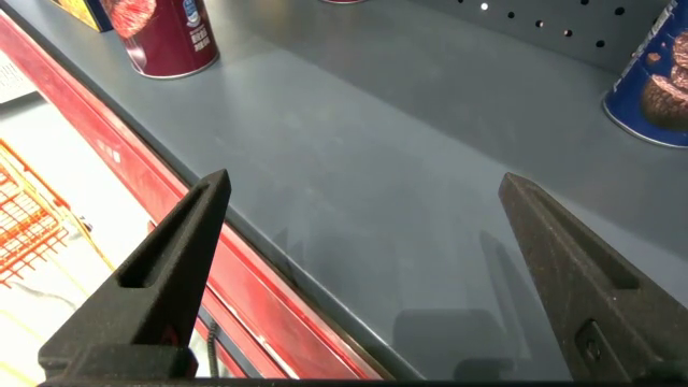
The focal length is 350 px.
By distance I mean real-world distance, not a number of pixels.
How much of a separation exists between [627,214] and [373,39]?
0.862ft

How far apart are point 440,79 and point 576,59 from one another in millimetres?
149

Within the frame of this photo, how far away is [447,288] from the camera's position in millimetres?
170

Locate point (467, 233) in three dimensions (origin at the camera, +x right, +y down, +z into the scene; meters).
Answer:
(0.068, 0.022, 0.192)

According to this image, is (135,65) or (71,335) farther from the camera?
(135,65)

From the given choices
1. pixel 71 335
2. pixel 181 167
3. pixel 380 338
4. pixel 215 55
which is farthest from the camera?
pixel 215 55

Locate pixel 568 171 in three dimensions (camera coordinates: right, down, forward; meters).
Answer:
(0.148, -0.014, 0.230)

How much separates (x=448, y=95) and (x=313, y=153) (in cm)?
12.8

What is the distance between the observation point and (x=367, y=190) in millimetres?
212

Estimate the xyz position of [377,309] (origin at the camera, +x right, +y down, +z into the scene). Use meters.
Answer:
(0.016, 0.054, 0.163)

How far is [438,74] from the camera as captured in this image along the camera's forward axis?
308 mm

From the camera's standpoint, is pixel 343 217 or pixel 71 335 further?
pixel 343 217

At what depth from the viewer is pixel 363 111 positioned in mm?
268

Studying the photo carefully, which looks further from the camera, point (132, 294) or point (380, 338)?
point (380, 338)

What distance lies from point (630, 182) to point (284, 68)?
10.72 inches

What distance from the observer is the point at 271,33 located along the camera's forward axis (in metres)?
0.359

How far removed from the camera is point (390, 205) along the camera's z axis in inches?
8.06

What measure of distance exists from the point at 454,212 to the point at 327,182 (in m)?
0.077

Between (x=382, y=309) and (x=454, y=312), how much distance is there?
0.033 meters

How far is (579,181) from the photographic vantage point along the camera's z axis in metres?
0.224

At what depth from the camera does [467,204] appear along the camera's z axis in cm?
20.6

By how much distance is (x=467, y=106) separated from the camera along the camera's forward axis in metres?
0.274

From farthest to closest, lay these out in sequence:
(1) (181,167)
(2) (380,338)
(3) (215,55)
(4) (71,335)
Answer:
(3) (215,55), (1) (181,167), (2) (380,338), (4) (71,335)
